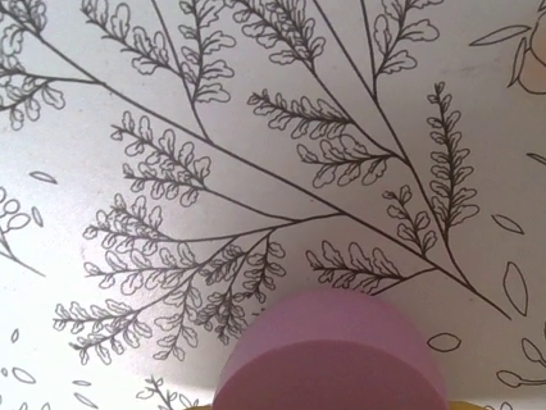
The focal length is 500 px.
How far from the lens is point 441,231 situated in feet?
0.292

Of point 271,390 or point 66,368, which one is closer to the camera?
point 271,390

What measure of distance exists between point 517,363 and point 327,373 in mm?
47

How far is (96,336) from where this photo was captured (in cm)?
10.4

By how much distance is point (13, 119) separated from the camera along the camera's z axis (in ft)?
0.312

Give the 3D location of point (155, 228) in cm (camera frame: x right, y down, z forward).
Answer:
(-2.2, 0.5, 9.6)

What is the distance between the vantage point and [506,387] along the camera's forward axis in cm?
9.5

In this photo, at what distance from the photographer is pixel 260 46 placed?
0.086 m

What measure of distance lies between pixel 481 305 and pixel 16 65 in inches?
3.72

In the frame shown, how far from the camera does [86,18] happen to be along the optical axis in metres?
0.089

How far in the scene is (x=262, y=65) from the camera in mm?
86

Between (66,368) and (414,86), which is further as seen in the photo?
(66,368)

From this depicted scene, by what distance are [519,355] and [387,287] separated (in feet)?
0.099

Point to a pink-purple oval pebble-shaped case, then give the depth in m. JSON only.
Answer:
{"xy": [324, 370], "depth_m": 0.070}

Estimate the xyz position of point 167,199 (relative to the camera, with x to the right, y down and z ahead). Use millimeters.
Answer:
(-19, -1, 95)

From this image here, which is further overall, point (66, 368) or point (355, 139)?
point (66, 368)

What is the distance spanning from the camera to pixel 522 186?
85 millimetres

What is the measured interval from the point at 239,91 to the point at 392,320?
48 mm
